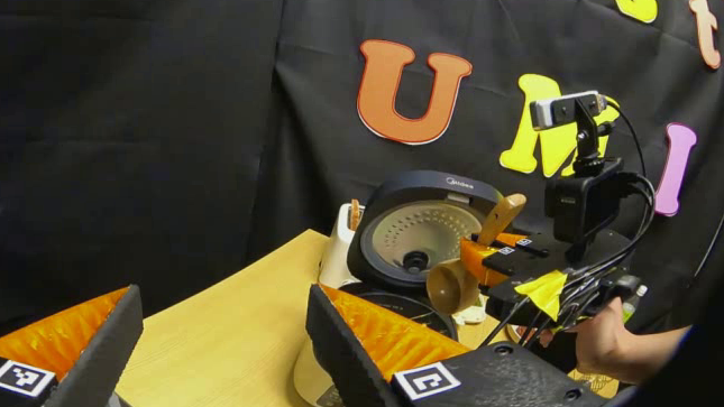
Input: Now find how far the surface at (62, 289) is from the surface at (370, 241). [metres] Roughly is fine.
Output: 0.80m.
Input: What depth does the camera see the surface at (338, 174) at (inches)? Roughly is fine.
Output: 41in.
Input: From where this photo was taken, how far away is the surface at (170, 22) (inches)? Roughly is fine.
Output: 25in.
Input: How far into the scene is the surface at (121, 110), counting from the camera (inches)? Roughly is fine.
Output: 25in.
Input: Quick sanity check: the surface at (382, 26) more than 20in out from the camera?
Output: Yes.
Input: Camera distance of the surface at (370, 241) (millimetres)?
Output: 532mm.
